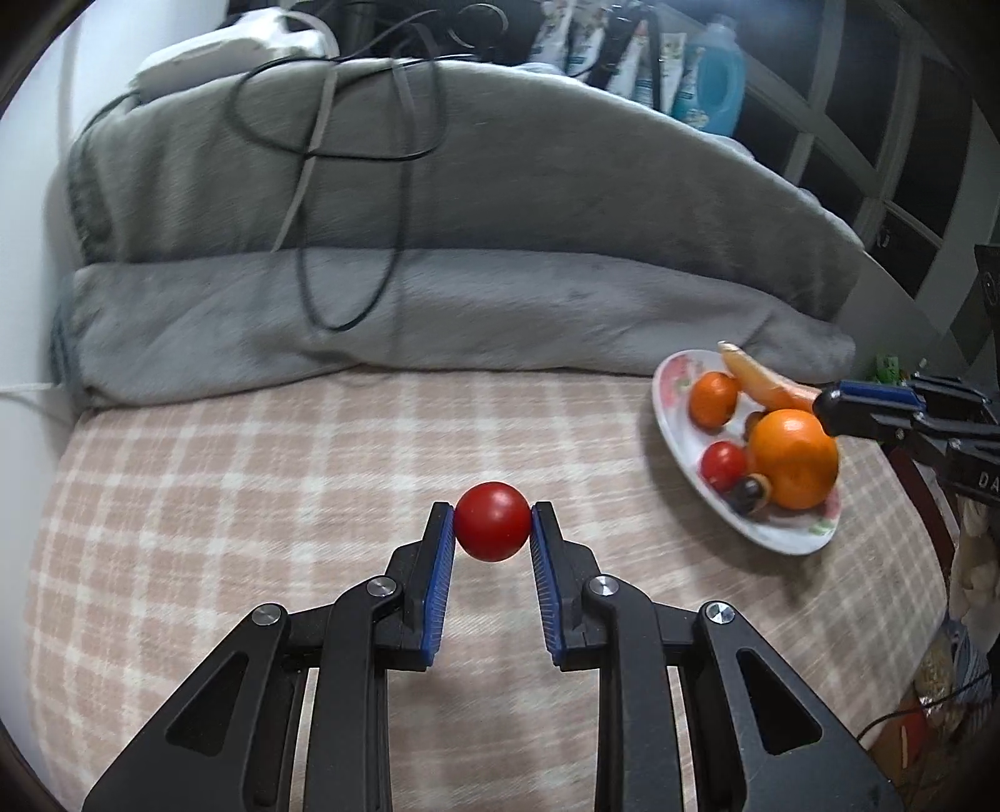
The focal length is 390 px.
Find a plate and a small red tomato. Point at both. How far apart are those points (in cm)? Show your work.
Plate: pixel (782, 531), depth ≈ 18.2 cm
Small red tomato: pixel (491, 511), depth ≈ 11.6 cm
Gap across the image ≈ 18.8 cm
Depth gap = 18.2 − 11.6 = 6.6 cm
Total distance = √(gap across the image² + depth gap²) = √(18.8² + 6.6²) = 19.9 cm
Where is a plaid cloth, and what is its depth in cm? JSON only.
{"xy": [192, 514], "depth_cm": 15.5}
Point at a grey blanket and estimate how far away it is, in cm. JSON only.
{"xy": [456, 297], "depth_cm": 23.0}
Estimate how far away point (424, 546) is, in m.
0.10
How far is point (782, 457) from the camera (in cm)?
19.5
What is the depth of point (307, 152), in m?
0.17
